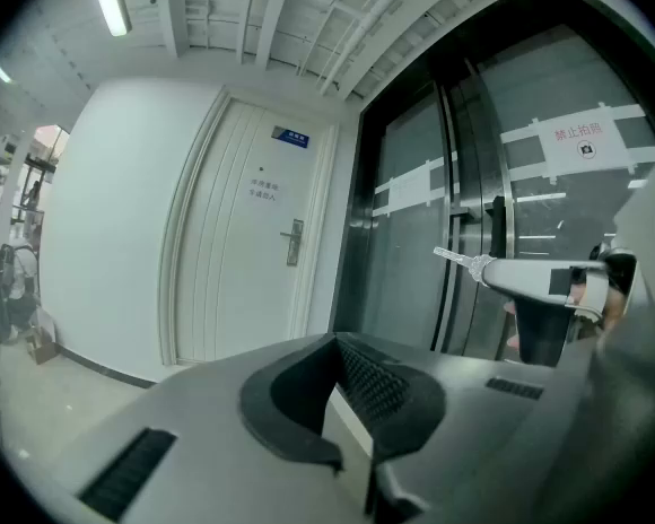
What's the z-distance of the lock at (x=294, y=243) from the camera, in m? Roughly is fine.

That's 1.20 metres.

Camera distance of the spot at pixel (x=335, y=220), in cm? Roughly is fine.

Roughly 127 centimetres from the viewpoint.

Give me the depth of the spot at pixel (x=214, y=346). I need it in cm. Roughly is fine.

It's 106 centimetres away.

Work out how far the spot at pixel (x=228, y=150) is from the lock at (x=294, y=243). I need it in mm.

Just about 829 millimetres.

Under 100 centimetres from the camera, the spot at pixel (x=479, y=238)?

yes

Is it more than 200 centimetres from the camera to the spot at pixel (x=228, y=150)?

no

